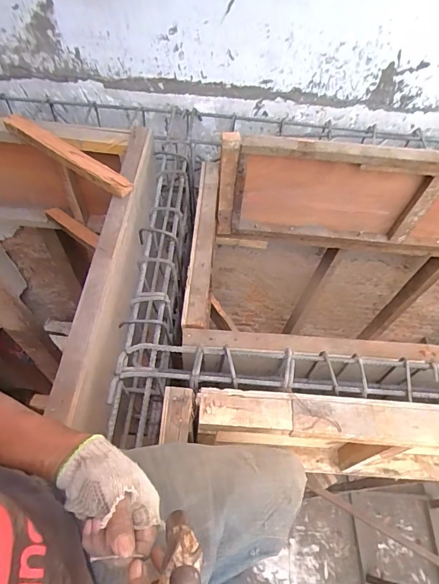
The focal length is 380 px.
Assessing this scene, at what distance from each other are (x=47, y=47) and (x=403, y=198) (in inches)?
47.38

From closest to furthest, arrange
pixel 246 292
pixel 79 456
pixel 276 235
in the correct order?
pixel 79 456
pixel 276 235
pixel 246 292

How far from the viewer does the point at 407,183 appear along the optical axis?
3.813ft

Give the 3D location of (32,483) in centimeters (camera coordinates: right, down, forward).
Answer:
(-23.8, 24.4, 49.3)

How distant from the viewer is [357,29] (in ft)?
3.321

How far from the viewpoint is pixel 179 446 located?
572mm

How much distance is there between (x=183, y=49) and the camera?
3.721 ft

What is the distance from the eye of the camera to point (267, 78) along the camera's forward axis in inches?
45.01

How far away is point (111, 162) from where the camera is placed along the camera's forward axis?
1.151m

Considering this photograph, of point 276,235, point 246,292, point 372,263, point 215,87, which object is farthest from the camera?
point 246,292

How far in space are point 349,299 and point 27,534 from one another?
2060 mm

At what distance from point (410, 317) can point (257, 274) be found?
99.2 cm

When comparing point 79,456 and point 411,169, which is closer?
point 79,456

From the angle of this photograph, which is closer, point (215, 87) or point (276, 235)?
point (215, 87)

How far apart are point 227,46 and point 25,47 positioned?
636 millimetres

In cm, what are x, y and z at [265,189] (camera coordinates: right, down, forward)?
(15.0, -33.8, 125.2)

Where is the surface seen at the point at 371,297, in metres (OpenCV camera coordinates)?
(0.854, 0.031, 2.158)

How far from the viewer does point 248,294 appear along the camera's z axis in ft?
7.468

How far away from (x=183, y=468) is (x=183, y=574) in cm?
21.0

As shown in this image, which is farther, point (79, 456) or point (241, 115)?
point (241, 115)

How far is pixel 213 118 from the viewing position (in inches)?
49.79

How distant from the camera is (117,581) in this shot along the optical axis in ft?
1.410

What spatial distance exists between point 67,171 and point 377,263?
1449 mm
